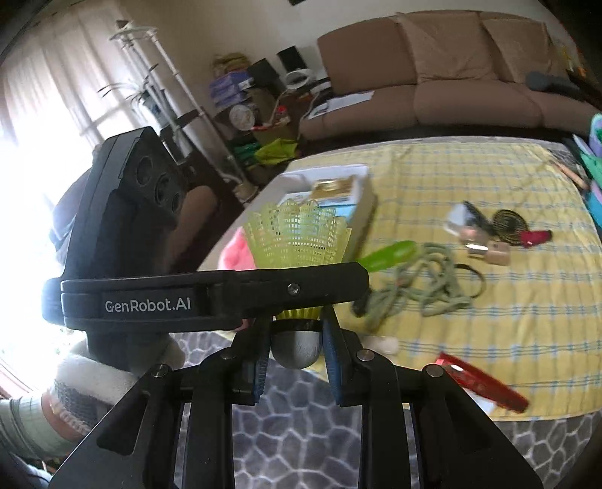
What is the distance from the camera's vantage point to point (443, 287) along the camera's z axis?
222mm

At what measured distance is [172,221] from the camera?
0.146m

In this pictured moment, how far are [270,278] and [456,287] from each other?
0.227m

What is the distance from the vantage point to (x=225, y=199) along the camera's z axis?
40.89 inches

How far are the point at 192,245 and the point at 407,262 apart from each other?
0.856m

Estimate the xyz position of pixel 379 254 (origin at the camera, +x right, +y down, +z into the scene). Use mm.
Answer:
(113, 7, 301)

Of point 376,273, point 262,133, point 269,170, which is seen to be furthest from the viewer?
point 269,170

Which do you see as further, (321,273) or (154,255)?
(154,255)

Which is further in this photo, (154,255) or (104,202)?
(154,255)

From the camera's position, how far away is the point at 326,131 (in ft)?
3.420

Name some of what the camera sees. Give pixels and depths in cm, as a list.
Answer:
- yellow-green plastic shuttlecock [297,240]: 12.7 cm

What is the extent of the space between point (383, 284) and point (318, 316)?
0.189m

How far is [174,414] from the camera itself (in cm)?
5.3

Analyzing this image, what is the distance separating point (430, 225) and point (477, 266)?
9.9 cm

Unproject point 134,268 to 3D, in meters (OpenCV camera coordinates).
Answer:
(-0.086, 0.010, 0.101)

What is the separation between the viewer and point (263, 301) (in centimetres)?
8.2

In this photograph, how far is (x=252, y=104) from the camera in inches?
60.26

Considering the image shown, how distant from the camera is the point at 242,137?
1702mm
